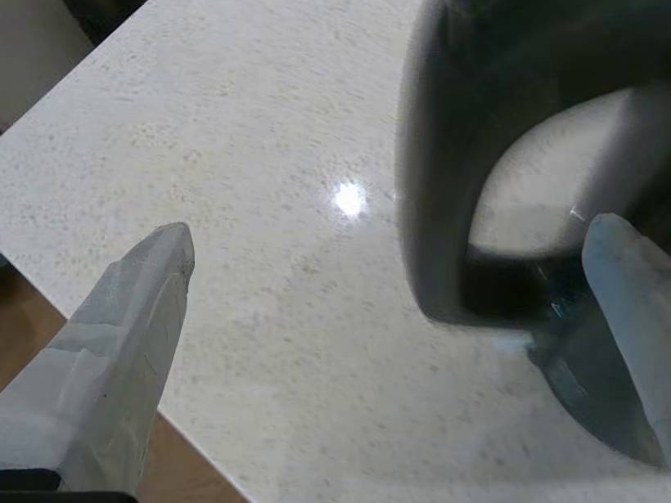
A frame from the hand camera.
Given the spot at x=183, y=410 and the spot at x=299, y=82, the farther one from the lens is the spot at x=299, y=82.
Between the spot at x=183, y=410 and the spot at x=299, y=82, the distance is 22.7 centimetres.
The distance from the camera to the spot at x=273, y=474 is 26.6 centimetres.
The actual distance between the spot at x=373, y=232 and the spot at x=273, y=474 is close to 14.3 centimetres.
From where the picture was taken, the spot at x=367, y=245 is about 30.9 centimetres away.
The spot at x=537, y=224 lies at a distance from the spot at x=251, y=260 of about 16.5 centimetres.
